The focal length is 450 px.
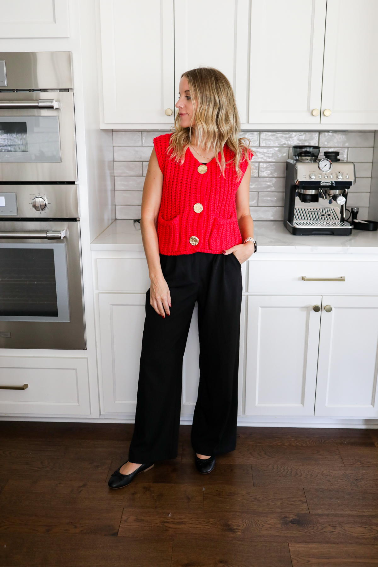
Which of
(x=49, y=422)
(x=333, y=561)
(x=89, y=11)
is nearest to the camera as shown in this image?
(x=333, y=561)

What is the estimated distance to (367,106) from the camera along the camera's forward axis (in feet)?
6.65

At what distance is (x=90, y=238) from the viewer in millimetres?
1908

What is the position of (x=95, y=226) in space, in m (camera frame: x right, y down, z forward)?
(-0.42, -0.26, 2.02)

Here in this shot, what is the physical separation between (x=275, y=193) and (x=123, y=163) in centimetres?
84

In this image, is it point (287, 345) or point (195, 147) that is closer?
point (195, 147)

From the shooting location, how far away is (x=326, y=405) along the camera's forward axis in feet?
6.83

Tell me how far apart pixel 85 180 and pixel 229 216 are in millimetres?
624

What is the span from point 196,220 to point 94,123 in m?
0.75

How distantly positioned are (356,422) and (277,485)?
0.62 metres

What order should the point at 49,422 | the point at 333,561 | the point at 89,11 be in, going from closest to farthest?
the point at 333,561, the point at 89,11, the point at 49,422

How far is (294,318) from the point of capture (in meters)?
1.98

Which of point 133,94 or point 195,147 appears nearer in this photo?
point 195,147

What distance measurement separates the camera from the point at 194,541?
151 cm

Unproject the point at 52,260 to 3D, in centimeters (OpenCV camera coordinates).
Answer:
(-58, -10, 190)

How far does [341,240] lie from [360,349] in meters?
0.49

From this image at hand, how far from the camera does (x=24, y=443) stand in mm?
2033

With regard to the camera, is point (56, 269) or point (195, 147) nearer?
point (195, 147)

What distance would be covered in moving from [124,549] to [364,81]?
6.87 ft

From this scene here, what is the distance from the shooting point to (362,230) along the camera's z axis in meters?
2.25

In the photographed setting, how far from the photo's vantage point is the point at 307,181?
2035mm

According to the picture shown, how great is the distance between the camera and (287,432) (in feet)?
7.01

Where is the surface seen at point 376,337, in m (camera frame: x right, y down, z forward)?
(0.83, 0.24, 2.00)
